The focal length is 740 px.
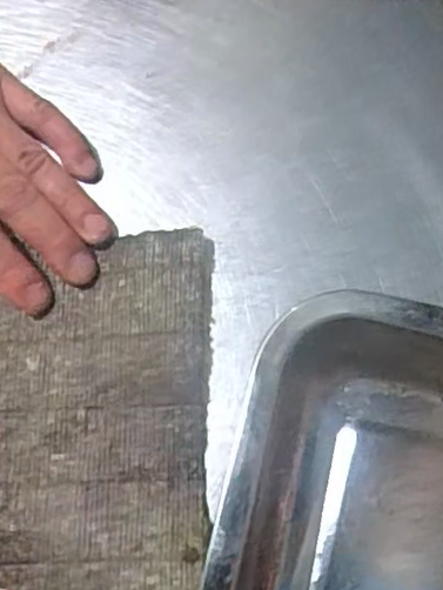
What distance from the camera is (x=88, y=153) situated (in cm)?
38.1

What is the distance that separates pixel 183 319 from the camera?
1.158 ft

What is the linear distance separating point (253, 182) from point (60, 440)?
0.517ft

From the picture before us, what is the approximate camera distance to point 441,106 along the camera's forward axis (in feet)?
1.272

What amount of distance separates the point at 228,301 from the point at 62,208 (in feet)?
0.303

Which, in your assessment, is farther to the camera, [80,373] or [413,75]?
[413,75]

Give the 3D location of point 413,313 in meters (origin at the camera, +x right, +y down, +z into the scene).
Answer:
(0.078, 0.007, 0.301)

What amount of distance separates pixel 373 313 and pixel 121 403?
0.414 ft

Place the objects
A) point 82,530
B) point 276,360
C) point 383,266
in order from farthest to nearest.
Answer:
point 383,266 → point 82,530 → point 276,360

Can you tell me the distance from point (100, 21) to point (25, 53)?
4.5 cm

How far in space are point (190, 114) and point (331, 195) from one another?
8.8 centimetres

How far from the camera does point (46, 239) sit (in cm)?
35.0

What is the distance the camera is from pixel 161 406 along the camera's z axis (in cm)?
34.6

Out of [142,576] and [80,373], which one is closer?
[142,576]

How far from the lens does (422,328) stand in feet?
0.984

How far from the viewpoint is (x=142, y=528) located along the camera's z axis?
1.085 ft

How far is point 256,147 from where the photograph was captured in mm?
385

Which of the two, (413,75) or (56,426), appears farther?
(413,75)

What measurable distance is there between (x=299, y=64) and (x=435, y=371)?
0.188 m

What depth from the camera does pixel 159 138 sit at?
391 millimetres

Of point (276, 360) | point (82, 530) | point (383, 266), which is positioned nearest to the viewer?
point (276, 360)

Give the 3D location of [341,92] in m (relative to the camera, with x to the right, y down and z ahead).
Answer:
(0.065, -0.110, 0.396)

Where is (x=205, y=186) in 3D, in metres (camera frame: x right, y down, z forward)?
(-0.008, -0.056, 0.380)
